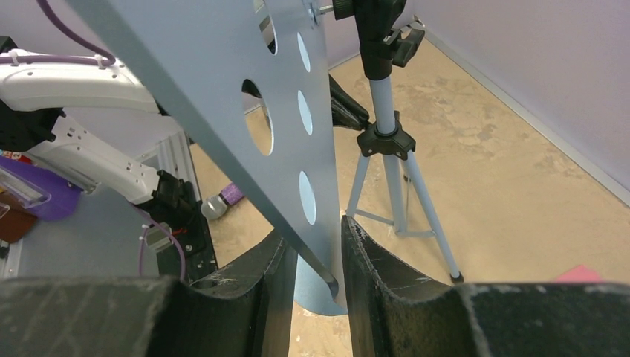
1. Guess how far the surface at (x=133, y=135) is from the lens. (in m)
0.871 meters or so.
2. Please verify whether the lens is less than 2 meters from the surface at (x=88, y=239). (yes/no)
yes
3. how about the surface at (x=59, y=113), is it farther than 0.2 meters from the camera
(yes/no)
yes
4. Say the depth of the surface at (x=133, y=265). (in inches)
I'd say 28.7 inches.
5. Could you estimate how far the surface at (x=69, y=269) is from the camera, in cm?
Depth: 77.2 centimeters.
